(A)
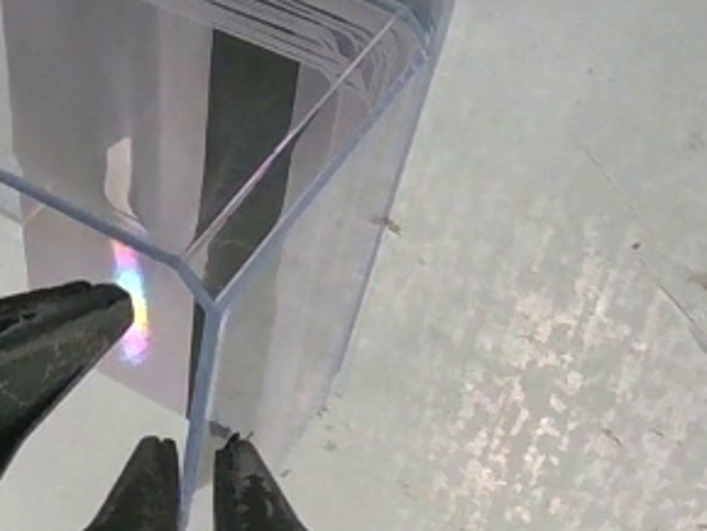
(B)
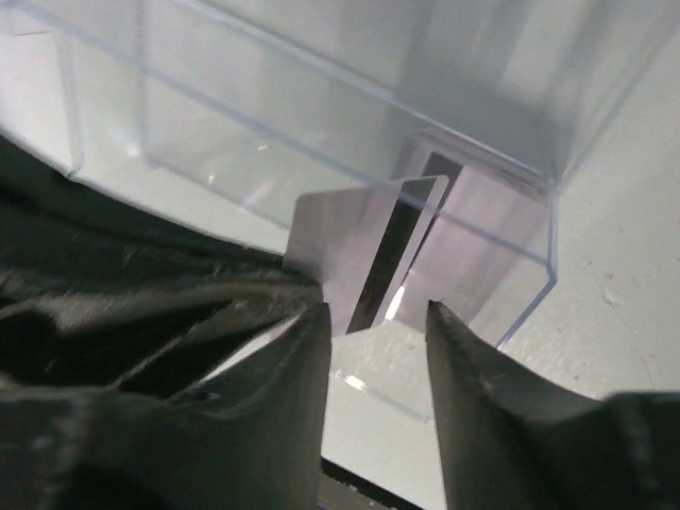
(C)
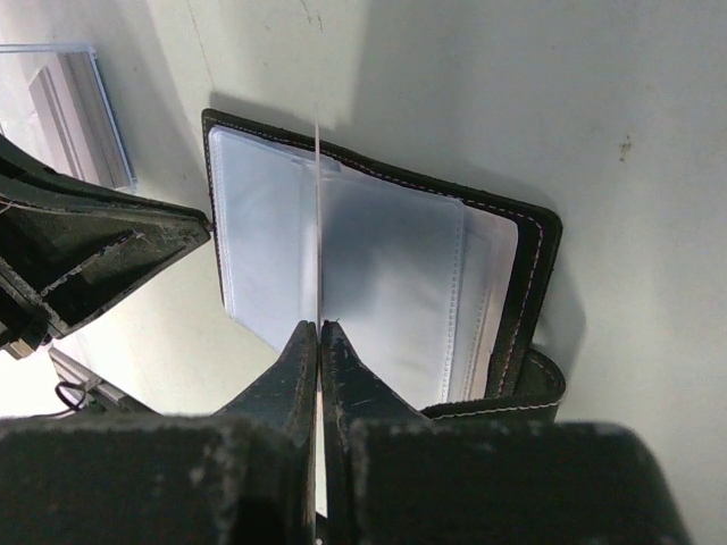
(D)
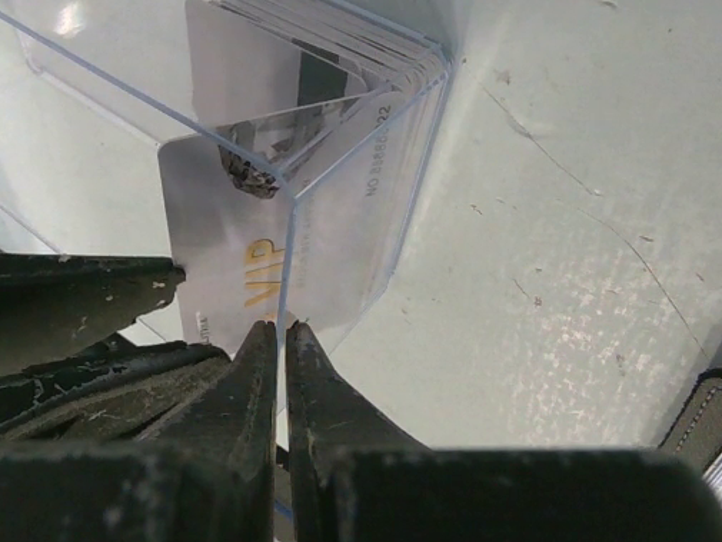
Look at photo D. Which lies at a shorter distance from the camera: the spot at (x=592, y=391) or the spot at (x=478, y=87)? spot at (x=478, y=87)
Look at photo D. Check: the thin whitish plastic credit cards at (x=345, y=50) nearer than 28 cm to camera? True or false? true
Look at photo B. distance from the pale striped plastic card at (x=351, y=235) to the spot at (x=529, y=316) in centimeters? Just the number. 10.8
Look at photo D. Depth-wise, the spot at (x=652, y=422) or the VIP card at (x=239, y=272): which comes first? VIP card at (x=239, y=272)
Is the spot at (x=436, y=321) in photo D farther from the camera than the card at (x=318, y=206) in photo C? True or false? true
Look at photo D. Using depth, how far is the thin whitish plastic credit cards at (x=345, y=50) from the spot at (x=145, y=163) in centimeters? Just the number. 15.0
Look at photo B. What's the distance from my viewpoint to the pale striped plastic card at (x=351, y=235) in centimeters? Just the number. 16.3
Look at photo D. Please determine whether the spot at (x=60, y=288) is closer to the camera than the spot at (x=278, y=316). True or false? true
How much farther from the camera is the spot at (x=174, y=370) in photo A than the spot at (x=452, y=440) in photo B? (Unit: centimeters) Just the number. 10.1
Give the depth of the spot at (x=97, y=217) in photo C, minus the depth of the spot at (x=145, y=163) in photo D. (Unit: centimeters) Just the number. -4.2
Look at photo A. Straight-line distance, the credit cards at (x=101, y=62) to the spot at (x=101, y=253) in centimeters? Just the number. 4.2
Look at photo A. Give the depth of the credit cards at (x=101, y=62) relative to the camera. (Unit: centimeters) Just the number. 15.2
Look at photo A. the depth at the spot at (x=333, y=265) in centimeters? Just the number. 17.6
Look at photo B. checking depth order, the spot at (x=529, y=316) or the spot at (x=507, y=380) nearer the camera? spot at (x=507, y=380)
